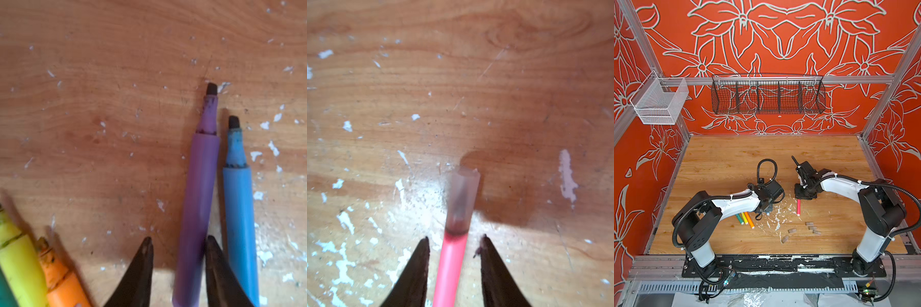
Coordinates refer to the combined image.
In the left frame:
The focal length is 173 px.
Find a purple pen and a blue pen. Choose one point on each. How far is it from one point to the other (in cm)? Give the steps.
Purple pen: at (200, 186), depth ≈ 9.2 cm
Blue pen: at (240, 212), depth ≈ 9.2 cm
Gap in the image plane ≈ 2.5 cm
Depth gap = 9.2 - 9.2 = 0.0 cm
Distance = √(gap in the image plane² + depth gap²) = √(2.5² + 0.0²) = 2.5 cm
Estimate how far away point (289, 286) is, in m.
0.105
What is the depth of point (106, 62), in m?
0.102
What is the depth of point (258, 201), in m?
0.103
